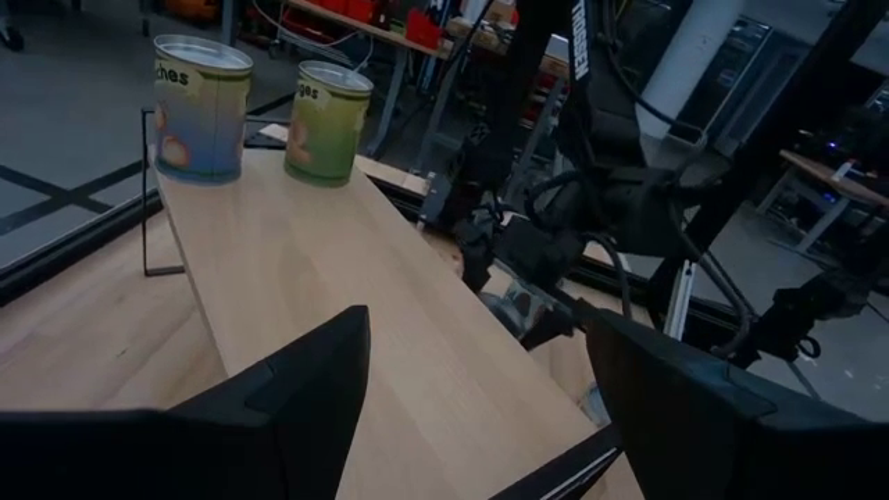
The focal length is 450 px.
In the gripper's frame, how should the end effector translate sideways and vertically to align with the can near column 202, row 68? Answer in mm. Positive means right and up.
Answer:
[-185, 72]
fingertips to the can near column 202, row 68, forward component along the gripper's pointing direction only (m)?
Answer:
0.245
